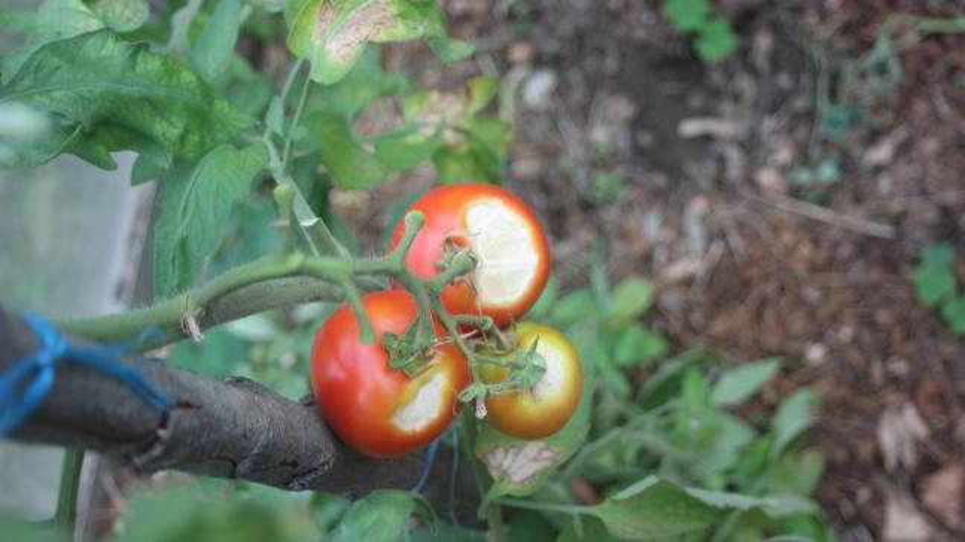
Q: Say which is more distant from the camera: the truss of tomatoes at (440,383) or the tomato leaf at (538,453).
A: tomato leaf
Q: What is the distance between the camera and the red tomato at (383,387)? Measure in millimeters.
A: 499
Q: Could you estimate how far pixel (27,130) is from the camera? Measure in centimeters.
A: 54.4
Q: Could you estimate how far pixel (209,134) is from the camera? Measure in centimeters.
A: 55.9
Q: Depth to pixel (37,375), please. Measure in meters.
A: 0.390
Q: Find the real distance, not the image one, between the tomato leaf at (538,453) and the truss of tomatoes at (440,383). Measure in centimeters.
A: 9.9
